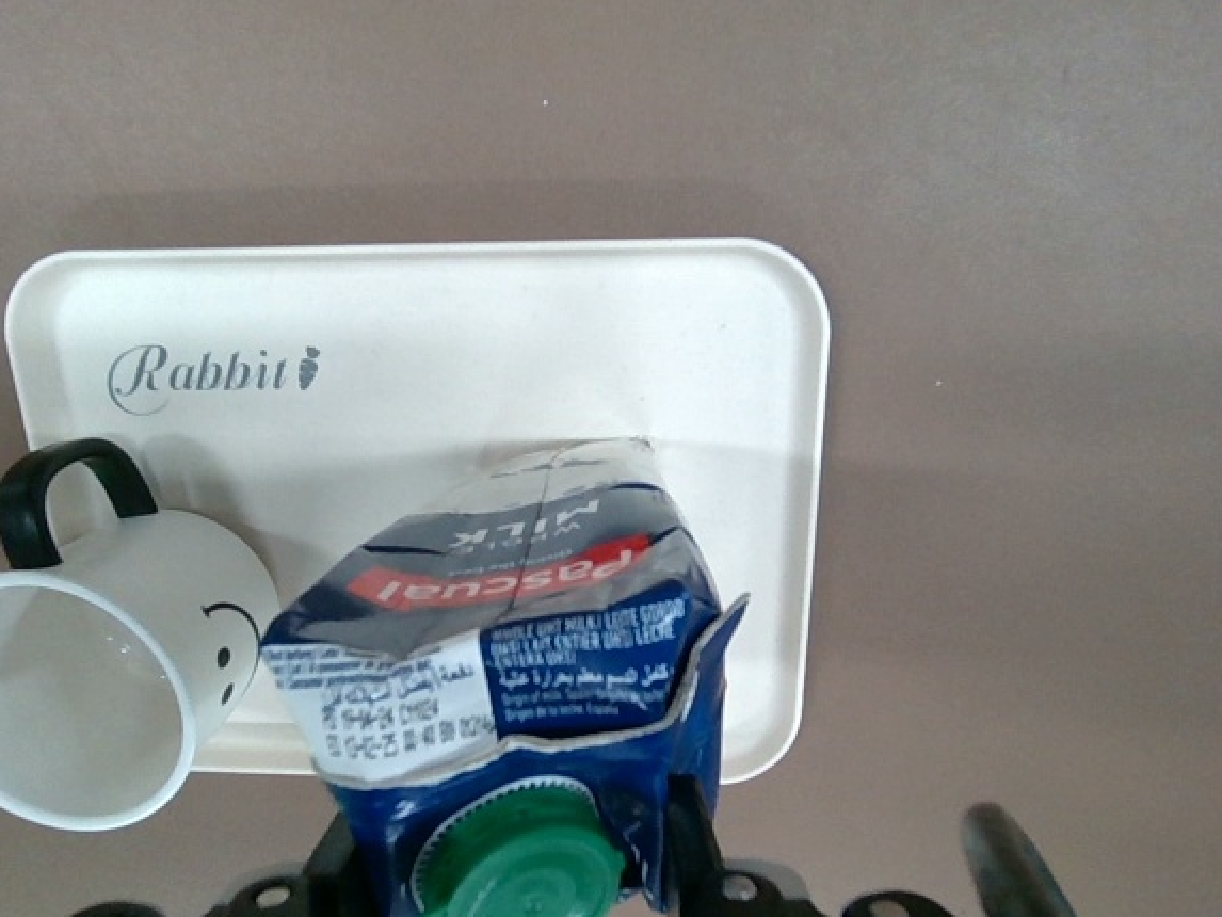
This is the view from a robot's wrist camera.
Give your best guess for how wide the milk at (502,681) is. (in centimetres) Roughly is fine. Approximately 8 centimetres
Which object, the milk at (502,681) or the cup at (86,681), has more distance to the camera? The cup
